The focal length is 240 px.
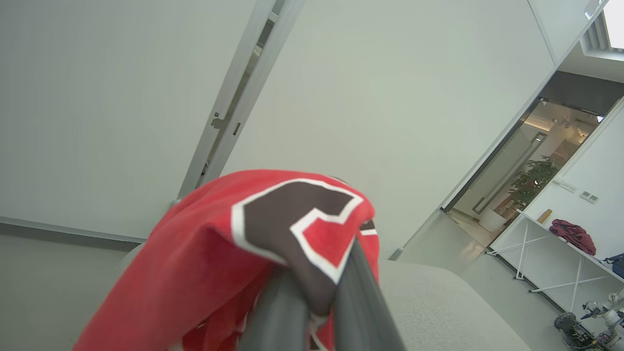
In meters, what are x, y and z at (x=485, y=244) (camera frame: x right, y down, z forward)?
(2.663, 1.074, 3.610)

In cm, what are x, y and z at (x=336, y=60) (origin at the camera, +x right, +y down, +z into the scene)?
(6.3, -29.2, 61.0)

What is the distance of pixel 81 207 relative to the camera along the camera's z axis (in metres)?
0.586

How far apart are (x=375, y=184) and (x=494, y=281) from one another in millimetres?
2670

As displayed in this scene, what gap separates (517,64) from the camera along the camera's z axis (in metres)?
0.813

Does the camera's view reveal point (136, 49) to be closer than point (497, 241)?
Yes

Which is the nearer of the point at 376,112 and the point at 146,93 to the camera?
the point at 146,93

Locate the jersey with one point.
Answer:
[273, 233]

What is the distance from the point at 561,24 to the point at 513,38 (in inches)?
8.87

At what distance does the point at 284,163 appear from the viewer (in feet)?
2.379

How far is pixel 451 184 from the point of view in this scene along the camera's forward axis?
108.3 cm

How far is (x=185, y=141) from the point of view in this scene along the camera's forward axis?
0.595 metres

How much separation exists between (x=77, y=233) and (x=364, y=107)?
88.8 cm

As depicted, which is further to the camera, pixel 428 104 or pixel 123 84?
pixel 428 104

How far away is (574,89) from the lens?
3130 millimetres

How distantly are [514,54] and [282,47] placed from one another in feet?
2.616

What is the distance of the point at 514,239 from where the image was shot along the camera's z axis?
319.1 centimetres

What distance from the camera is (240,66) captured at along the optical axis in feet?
1.811
